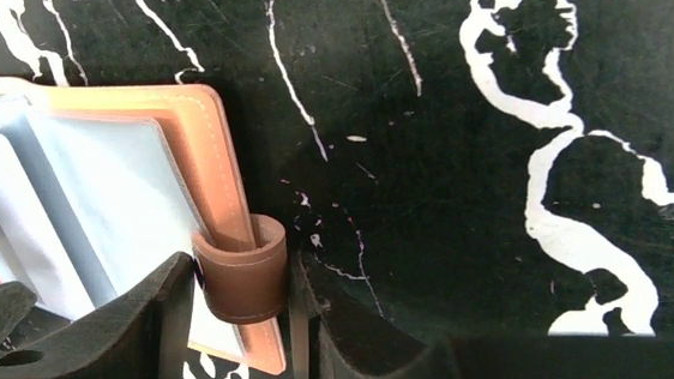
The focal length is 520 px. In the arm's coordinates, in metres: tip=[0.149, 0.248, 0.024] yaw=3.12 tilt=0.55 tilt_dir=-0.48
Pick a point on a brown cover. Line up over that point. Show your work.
Brown cover: at (240, 253)
Spot straight below the gripper: (237, 263)
Offset right in the picture ≈ 0.006 m
Offset up in the picture ≈ 0.011 m
Picture right, in the arm's axes = (cos(yaw), sin(yaw)) = (cos(3.12), sin(3.12)) = (-1.000, 0.022)
Picture up, in the arm's axes = (-sin(yaw), cos(yaw)) = (-0.022, -1.000)
Move = offset right × picture right + offset up × picture up = 0.006 × (-1.000, 0.022) + 0.011 × (-0.022, -1.000) = (-0.006, -0.011) m
New position = tip + move = (0.149, 0.248) + (-0.006, -0.011) = (0.143, 0.237) m
Length of the move = √((-0.006)² + (-0.011)²) = 0.013 m
Lined up to begin with (within 0.02 m)? 0.013 < 0.02, so yes
